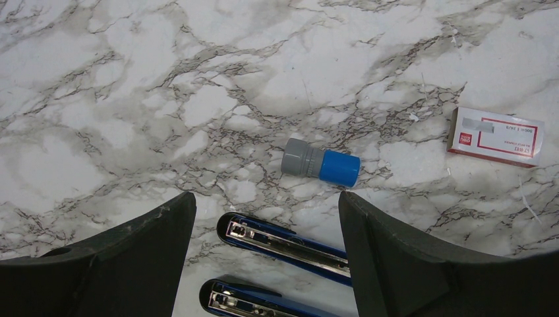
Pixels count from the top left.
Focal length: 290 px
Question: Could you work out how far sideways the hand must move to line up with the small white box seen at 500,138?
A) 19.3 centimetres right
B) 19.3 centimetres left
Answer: A)

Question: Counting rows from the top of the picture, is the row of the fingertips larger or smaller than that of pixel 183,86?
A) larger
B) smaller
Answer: A)

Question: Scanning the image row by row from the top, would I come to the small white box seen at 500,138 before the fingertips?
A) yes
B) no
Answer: A)

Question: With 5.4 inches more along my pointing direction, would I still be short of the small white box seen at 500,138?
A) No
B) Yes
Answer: A)

